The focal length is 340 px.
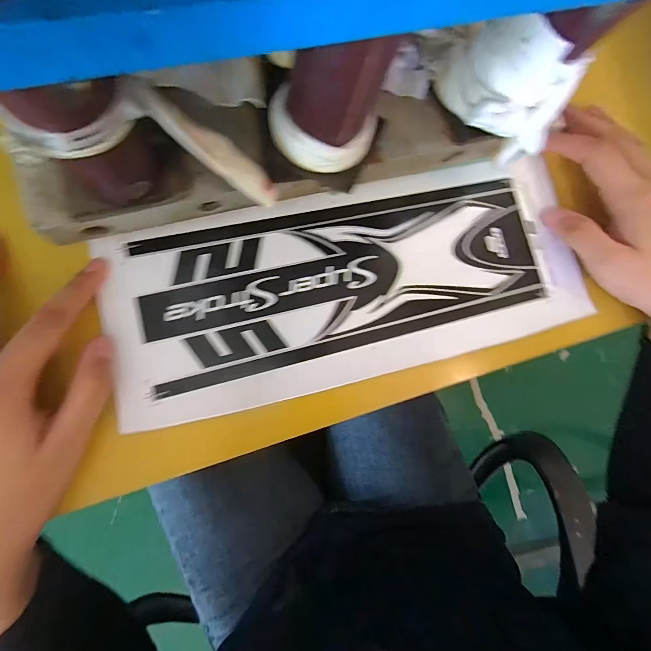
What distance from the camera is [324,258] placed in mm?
222

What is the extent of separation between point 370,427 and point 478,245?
0.263 meters

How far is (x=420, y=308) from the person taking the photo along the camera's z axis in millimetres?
233

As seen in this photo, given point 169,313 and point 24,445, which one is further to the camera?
point 169,313

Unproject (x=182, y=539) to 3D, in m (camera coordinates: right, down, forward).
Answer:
(-0.169, 0.251, 0.409)

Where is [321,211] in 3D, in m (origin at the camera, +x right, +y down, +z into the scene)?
(-0.003, -0.077, 0.226)

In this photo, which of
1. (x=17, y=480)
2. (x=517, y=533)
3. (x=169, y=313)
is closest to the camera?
(x=17, y=480)

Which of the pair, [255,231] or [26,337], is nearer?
[26,337]

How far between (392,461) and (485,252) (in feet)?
0.936

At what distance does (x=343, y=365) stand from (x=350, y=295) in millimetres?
46

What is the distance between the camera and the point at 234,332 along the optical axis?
0.686 ft

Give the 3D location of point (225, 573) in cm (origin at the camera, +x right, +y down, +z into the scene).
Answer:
(-11.7, 28.7, 40.6)

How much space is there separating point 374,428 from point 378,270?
0.839ft

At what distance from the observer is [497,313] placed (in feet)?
0.807

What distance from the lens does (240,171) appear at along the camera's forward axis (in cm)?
15.6

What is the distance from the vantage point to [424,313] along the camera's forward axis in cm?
23.3

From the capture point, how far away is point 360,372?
0.222 metres

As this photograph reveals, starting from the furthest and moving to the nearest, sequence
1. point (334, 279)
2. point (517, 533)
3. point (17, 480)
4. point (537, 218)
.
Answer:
point (517, 533) > point (537, 218) > point (334, 279) > point (17, 480)

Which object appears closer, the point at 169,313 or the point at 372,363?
the point at 169,313

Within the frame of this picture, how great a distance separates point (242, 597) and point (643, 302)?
1.586 ft

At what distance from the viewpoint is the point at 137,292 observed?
0.199m

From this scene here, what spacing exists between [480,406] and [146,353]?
113.1 cm

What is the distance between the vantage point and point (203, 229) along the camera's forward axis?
0.211m
